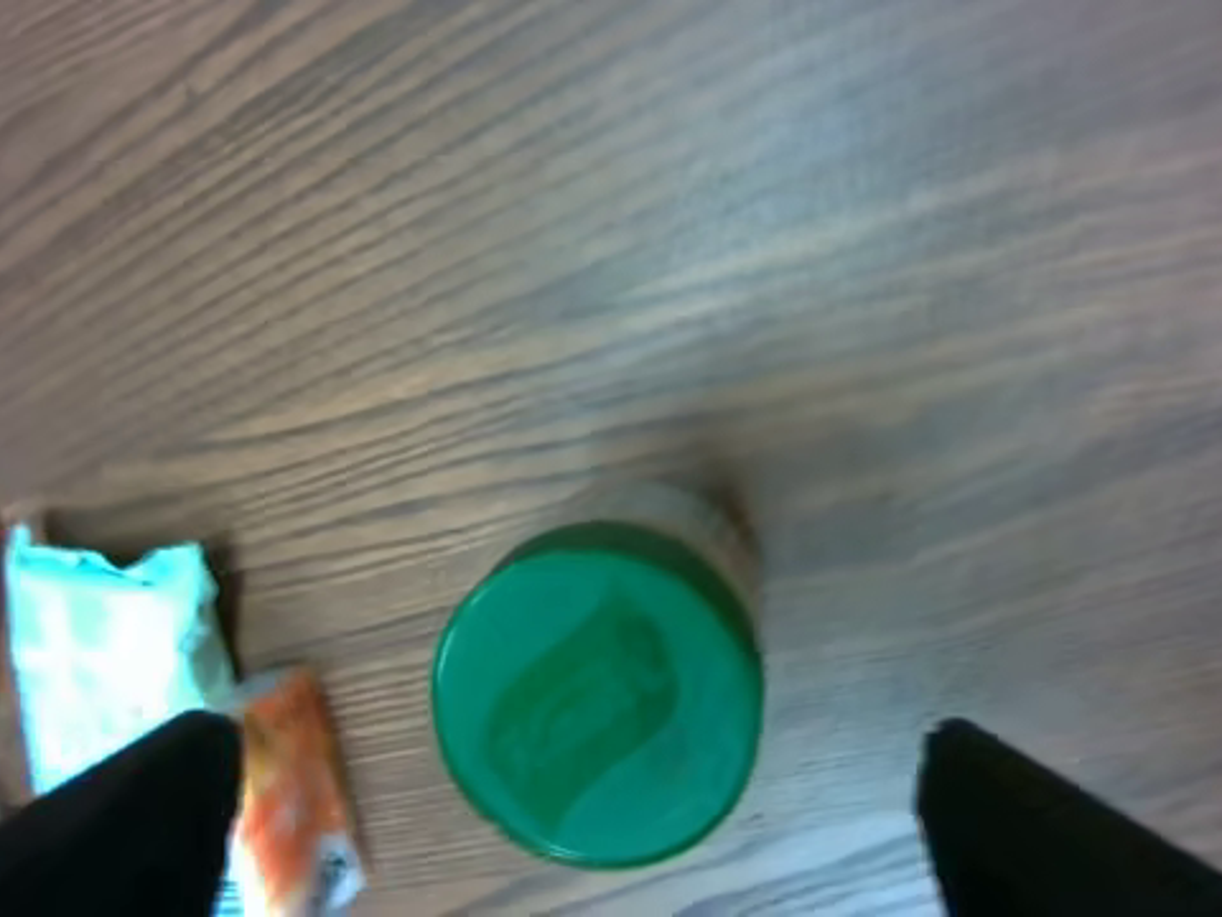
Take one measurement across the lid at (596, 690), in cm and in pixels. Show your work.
Physical size: about 5.5 cm
Edge pixels: (486, 580), (722, 816)
Apparent size = sqrt((722 - 486)^2 + (816 - 580)^2) = 334 px
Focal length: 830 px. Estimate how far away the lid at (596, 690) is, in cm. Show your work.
Distance from the camera = focal length * physical size / apparent size = 830 * 5.5 / 334 = 13.7 cm
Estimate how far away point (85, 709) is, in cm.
25.2
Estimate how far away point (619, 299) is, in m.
0.23
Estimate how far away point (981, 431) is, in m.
0.22
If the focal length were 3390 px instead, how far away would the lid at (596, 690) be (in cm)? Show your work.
Distance from the camera = focal length * physical size / apparent size = 3390 * 5.5 / 334 = 55.8 cm
